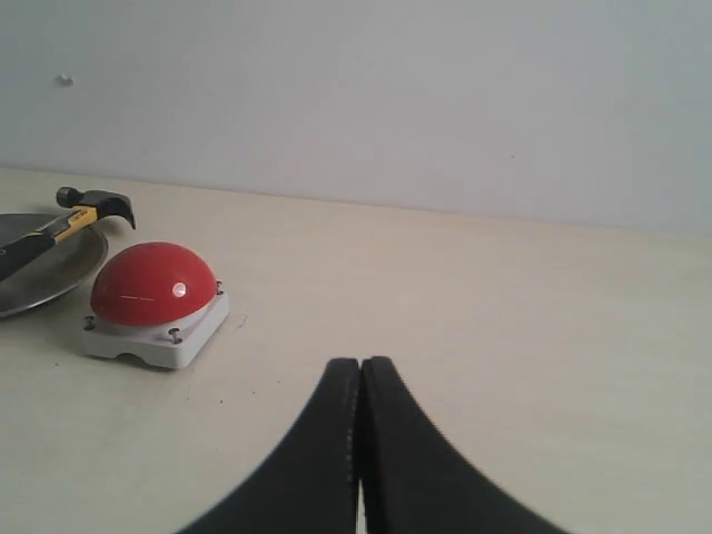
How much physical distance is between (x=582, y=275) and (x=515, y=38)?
0.254 metres

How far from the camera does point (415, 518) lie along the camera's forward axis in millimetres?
63

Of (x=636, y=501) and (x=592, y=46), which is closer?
(x=636, y=501)

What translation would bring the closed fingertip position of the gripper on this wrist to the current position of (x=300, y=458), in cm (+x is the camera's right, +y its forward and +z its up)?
(-0.9, -4.2, 0.4)

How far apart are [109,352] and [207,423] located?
100 mm

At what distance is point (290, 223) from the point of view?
0.633 m

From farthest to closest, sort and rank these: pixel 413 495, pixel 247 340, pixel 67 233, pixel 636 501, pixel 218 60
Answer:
pixel 218 60, pixel 67 233, pixel 247 340, pixel 636 501, pixel 413 495

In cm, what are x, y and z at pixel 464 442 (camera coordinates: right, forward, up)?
(7.2, 36.1, -12.9)

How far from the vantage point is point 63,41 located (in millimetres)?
641

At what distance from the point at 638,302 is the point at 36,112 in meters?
0.720

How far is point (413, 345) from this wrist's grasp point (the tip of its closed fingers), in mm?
333

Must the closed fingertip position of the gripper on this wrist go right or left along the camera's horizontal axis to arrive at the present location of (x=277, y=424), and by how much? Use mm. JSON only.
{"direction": "left", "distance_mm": 52}

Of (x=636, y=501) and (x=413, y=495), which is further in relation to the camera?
(x=636, y=501)

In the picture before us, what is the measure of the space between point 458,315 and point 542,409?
118 millimetres

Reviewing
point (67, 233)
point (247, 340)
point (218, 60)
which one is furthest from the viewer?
point (218, 60)

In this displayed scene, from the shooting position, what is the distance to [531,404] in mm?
394

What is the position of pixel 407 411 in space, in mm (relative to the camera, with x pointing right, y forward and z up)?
(9, 92, -28)

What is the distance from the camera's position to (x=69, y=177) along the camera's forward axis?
0.716 meters

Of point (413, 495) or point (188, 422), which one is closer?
point (413, 495)

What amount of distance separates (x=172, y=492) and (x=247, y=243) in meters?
0.304

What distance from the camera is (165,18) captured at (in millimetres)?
611

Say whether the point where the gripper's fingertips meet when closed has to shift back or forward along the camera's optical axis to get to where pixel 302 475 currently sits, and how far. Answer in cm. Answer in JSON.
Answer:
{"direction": "back", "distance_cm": 4.7}

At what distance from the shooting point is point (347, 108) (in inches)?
24.89

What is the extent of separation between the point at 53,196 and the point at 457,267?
1.589 feet

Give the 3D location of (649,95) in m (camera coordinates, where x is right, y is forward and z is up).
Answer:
(0.310, 0.581, 0.158)

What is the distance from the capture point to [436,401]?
0.393m

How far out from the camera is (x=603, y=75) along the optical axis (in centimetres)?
57.8
